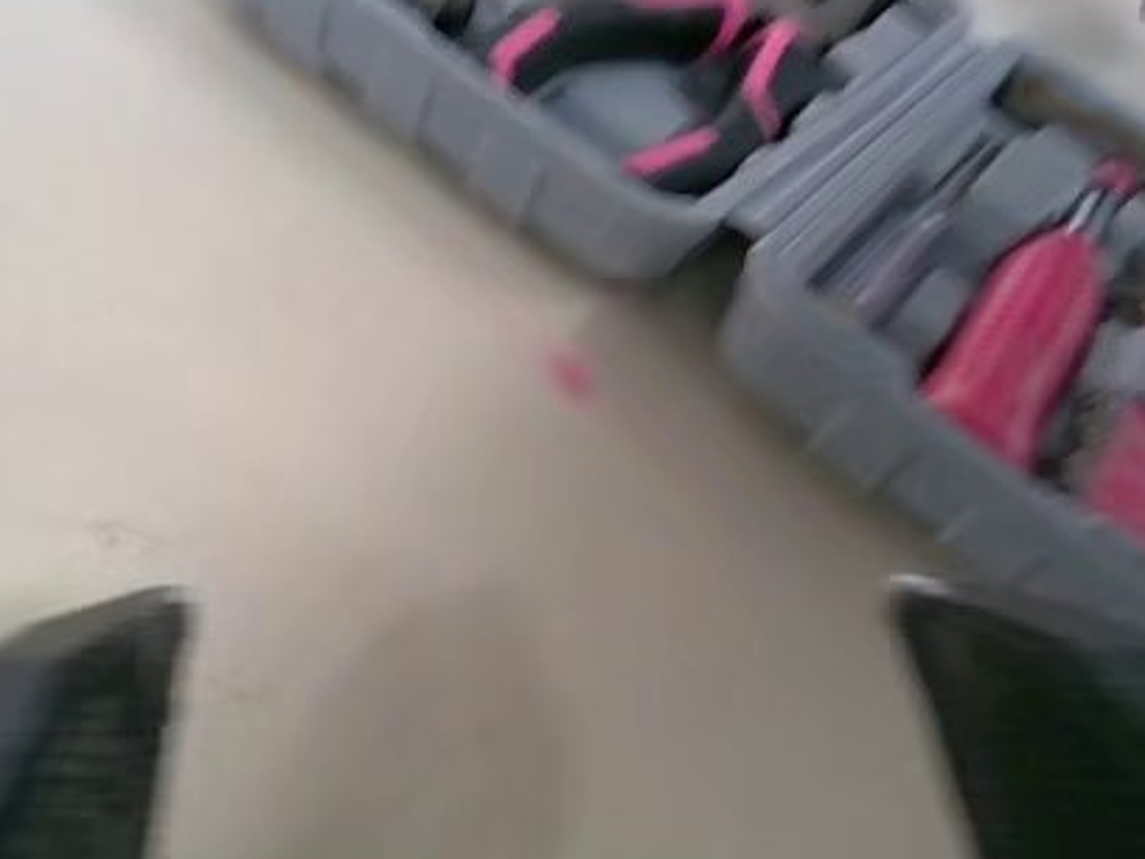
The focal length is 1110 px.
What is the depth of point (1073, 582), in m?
0.17
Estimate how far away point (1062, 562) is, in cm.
17.1
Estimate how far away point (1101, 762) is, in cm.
7.2
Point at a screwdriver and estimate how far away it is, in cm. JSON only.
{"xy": [1011, 360], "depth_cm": 19.9}
